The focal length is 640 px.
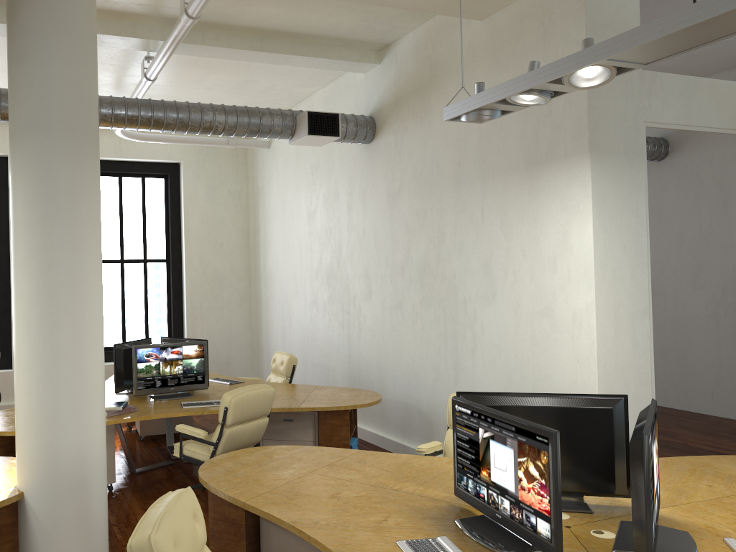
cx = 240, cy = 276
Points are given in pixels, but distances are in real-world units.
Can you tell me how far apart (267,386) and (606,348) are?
2.62m

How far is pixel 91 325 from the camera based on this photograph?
369cm

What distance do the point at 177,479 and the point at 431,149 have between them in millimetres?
4077

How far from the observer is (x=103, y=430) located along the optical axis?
3779 millimetres

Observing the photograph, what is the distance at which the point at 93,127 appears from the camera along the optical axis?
376cm

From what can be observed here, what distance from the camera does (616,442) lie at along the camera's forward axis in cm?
312

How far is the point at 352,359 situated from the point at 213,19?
4204 millimetres

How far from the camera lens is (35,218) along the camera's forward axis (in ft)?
11.7

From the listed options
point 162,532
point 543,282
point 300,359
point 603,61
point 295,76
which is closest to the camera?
point 162,532

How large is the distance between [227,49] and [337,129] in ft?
4.63

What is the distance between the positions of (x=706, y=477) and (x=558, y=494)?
1.80 m

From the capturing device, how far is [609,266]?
462 centimetres

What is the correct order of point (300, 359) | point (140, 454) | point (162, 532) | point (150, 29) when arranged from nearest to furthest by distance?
point (162, 532)
point (150, 29)
point (140, 454)
point (300, 359)

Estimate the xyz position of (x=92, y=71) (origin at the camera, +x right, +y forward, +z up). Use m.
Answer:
(-0.88, 3.77, 1.21)

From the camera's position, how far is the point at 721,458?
391 centimetres

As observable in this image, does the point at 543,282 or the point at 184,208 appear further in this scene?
the point at 184,208

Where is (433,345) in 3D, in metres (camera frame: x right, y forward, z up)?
(1.91, 6.32, -0.69)

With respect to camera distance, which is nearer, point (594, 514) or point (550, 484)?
point (550, 484)

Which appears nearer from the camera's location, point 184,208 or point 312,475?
point 312,475

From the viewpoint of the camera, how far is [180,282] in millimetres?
10833

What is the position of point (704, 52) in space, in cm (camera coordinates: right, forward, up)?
(539, 741, 260)

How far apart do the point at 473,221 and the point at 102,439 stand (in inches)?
150

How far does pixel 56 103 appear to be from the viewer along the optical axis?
11.8ft
